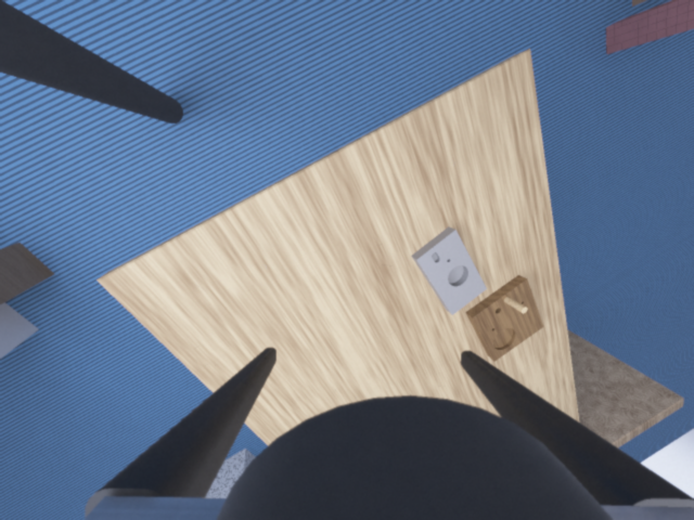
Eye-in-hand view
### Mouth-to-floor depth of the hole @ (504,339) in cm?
0.6 centimetres.

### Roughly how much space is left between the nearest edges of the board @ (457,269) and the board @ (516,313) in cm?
3.2 centimetres.

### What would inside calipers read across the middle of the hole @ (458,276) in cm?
3.5 centimetres.

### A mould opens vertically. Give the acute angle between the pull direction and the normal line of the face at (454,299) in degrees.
0°.

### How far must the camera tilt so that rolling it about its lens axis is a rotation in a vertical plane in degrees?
65°.

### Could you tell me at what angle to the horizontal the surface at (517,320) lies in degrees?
0°.

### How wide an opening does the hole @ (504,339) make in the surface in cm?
4.7 centimetres.

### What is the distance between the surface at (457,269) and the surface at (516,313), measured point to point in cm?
15.6 centimetres.

